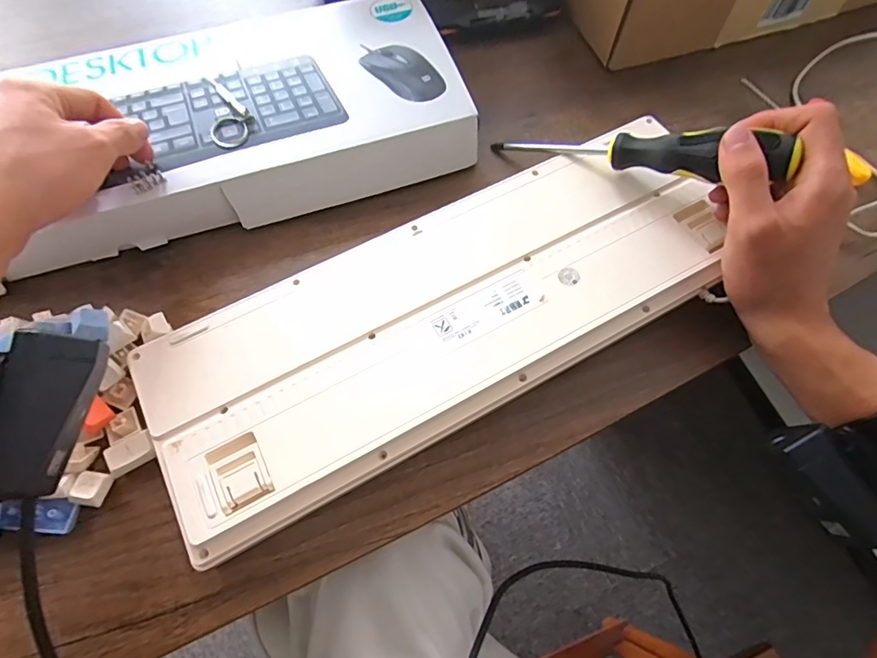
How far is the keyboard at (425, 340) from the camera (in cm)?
31.7
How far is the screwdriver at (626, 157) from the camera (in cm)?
33.4
